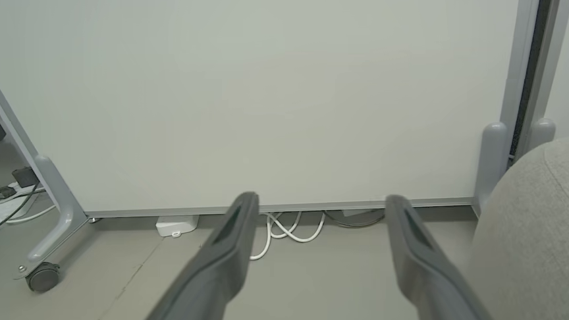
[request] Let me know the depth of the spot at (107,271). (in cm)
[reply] 76.2 cm
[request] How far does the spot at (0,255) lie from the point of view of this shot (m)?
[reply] 0.904 m
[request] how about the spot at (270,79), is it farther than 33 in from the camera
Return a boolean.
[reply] false
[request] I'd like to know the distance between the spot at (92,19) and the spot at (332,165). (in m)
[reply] 0.493 m
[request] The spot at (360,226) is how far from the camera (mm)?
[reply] 720 mm
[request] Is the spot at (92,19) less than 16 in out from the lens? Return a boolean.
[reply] false
